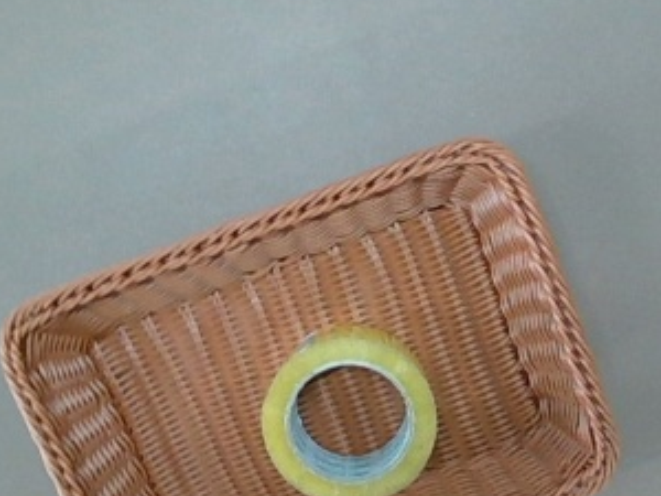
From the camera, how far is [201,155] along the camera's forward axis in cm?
57.8

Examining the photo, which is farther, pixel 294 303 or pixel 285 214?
pixel 294 303

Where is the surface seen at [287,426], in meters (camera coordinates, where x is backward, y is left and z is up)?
(-0.539, 0.027, -0.114)

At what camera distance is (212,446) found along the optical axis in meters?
0.591

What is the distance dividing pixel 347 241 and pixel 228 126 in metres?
0.108

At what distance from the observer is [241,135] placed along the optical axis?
1.891 ft

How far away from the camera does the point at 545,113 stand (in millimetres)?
568

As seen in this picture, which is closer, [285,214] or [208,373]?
[285,214]

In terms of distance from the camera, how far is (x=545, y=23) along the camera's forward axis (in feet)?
1.851

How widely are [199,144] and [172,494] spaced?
0.794ft

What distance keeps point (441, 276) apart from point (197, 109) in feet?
0.641

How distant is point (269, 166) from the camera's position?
1.895 feet

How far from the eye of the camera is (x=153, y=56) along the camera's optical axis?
0.575m

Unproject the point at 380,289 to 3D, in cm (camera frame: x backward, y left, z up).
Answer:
(-57.8, -3.4, -2.9)

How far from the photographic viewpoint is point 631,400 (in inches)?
22.74

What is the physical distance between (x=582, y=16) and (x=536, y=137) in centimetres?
8.3

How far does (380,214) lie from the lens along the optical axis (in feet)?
1.821

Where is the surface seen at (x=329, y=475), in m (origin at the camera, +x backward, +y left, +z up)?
(-0.549, 0.001, -0.149)

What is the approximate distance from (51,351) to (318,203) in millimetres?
198

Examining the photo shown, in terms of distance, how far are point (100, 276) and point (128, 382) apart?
96mm

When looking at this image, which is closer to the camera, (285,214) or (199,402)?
(285,214)
